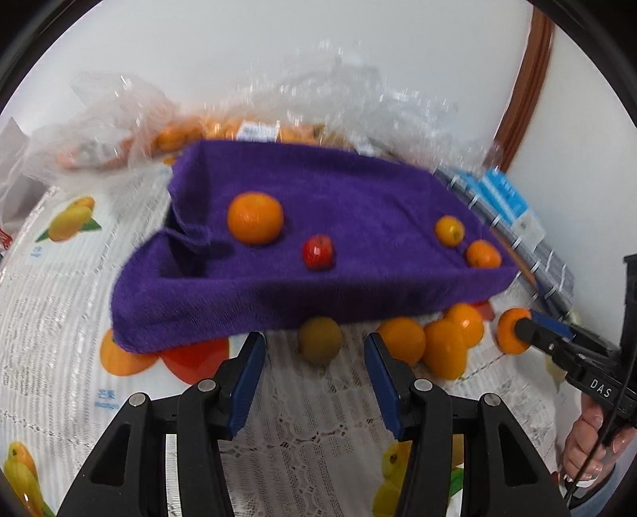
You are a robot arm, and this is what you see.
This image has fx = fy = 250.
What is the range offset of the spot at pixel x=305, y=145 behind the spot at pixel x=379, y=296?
roughly 120 mm
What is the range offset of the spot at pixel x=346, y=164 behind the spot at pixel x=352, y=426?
roughly 173 mm
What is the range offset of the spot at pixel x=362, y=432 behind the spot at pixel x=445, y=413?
roughly 51 mm
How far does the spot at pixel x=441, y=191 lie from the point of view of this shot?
roughly 302 mm
